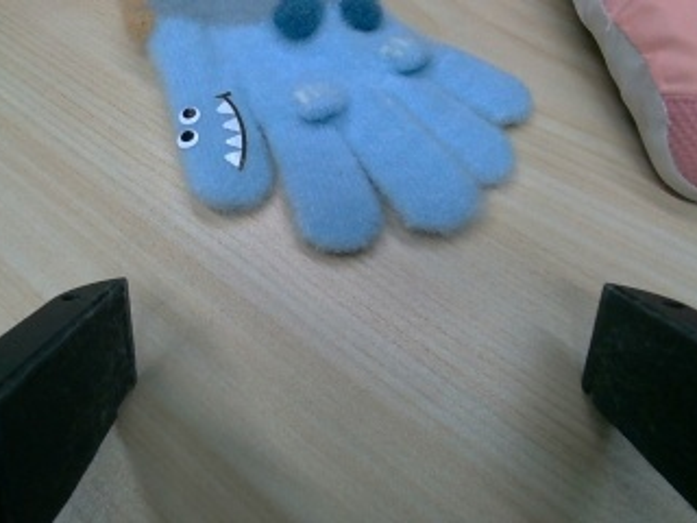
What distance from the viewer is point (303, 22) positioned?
0.444 ft

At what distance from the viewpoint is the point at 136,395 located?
0.305 ft

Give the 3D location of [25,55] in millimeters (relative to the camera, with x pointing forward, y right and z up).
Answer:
(134, -97, 62)

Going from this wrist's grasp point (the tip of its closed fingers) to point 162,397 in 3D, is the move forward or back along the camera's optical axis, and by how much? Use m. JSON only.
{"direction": "back", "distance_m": 0.020}

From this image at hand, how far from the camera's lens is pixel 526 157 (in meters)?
0.129

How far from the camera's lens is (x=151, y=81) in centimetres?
13.2

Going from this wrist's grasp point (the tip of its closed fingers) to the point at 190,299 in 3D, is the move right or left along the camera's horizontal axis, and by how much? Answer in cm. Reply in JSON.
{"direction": "left", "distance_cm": 3.5}

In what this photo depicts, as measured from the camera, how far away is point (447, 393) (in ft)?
0.324

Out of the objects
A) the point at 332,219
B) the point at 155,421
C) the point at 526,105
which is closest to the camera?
the point at 155,421

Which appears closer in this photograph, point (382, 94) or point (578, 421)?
point (578, 421)

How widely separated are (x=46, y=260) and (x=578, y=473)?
0.122m

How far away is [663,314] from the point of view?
0.071m

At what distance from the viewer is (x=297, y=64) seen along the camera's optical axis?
0.427ft

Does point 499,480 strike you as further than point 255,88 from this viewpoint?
No

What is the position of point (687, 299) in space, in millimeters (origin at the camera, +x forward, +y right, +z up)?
(113, 76, -9)

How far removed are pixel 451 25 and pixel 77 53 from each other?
116 mm

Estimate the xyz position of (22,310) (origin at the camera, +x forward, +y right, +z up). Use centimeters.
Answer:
(9.9, -7.2, -1.1)

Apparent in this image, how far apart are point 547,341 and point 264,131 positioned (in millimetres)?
84

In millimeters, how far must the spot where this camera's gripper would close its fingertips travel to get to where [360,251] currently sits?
9

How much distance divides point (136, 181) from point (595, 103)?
0.422ft

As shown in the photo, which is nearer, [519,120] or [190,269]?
[190,269]

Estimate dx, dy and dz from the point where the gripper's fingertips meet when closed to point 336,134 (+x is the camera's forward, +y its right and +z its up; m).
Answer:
(0.009, -0.003, 0.039)

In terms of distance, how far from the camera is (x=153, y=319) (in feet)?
0.329

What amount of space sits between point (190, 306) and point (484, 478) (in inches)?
2.72

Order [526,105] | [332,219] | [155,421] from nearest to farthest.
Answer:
[155,421]
[332,219]
[526,105]

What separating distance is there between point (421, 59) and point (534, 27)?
49mm

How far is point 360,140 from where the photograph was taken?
121 millimetres
